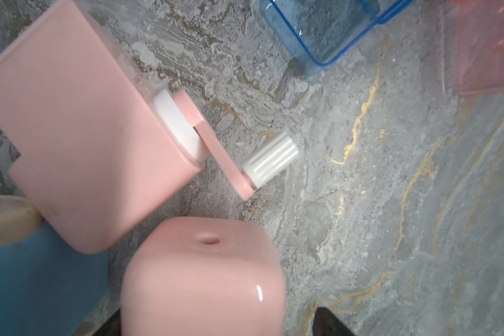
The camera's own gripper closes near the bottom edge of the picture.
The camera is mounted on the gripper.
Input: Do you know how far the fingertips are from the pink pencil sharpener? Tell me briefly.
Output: 3.2 cm.
